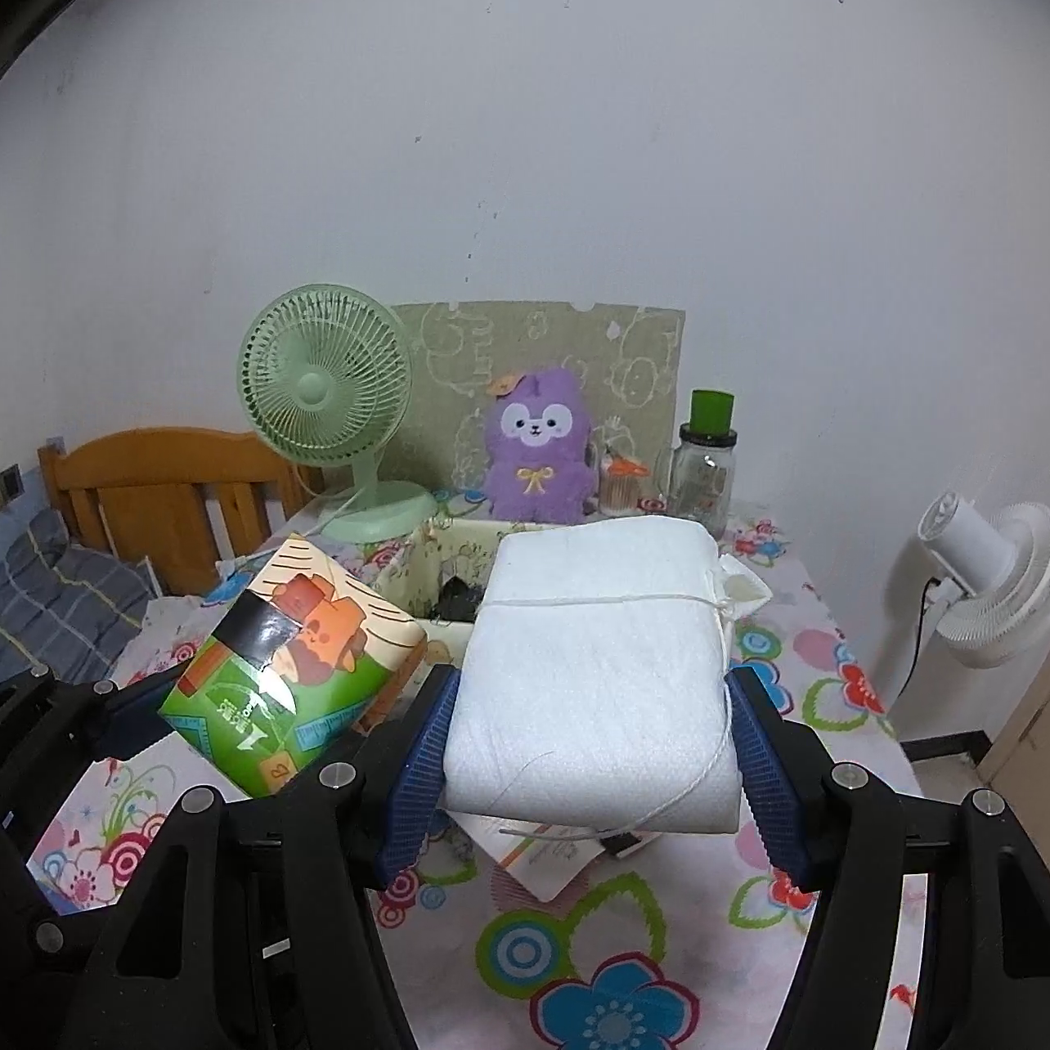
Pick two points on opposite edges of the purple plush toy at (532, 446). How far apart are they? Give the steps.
Actual size ≈ 13.0 cm
Opposite edges: (486, 446), (585, 446)
Size in the image = 585 − 486 = 99 px
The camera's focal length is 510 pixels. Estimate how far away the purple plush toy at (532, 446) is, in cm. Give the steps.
Distance = focal length × actual size ÷ size in the image = 510 × 13.0 ÷ 99 = 67.0 cm
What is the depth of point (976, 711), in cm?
102.7
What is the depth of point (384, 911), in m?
0.218
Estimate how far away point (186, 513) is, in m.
0.749
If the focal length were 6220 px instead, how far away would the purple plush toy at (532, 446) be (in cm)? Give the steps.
Distance = focal length × actual size ÷ size in the image = 6220 × 13.0 ÷ 99 = 816.8 cm
